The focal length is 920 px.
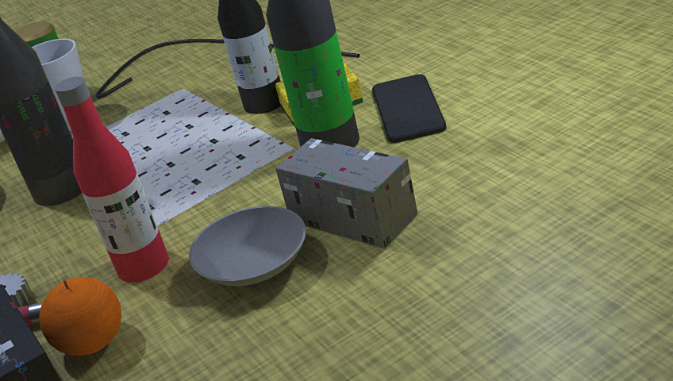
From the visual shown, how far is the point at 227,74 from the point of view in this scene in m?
1.405

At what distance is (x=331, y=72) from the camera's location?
1086 mm

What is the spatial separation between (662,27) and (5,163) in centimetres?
92.9

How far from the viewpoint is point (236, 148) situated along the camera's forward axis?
1.210 meters

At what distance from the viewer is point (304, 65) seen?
3.514ft

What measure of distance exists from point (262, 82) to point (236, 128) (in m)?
0.072

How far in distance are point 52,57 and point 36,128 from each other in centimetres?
26.9

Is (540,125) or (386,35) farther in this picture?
(386,35)

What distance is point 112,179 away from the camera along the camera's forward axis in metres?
0.940

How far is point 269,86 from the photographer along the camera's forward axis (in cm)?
125.9

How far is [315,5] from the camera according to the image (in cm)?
104.4

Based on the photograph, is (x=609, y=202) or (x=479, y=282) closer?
(x=479, y=282)

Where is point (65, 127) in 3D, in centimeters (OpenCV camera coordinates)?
(-34.2, -8.0, 116.4)

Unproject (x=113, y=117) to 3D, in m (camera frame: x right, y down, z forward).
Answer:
(-0.329, -0.108, 1.362)

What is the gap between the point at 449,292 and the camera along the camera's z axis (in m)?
0.893

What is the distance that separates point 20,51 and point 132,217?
27.8cm
